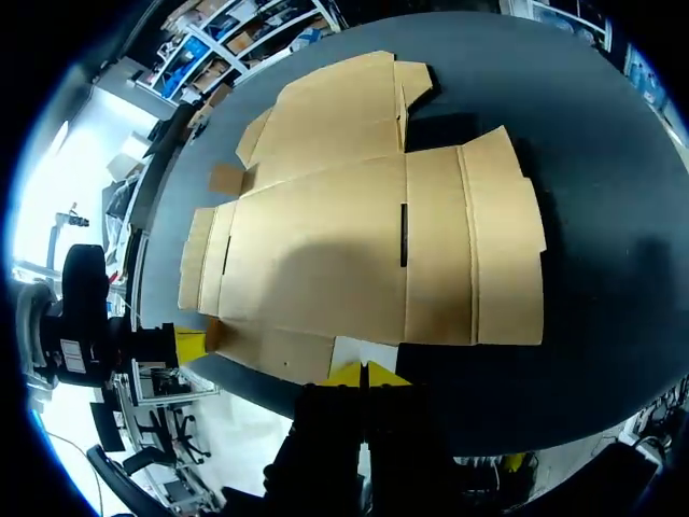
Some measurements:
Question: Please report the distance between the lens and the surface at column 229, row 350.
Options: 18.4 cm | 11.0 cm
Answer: 18.4 cm

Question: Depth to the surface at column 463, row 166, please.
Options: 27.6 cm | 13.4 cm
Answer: 13.4 cm

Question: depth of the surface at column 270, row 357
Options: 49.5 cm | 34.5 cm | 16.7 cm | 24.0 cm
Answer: 16.7 cm

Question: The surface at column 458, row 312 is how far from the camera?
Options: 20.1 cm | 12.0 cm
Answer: 12.0 cm

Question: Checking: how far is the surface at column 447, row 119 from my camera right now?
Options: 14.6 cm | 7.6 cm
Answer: 14.6 cm

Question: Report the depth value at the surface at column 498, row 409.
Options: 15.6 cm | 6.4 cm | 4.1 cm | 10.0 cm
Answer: 10.0 cm

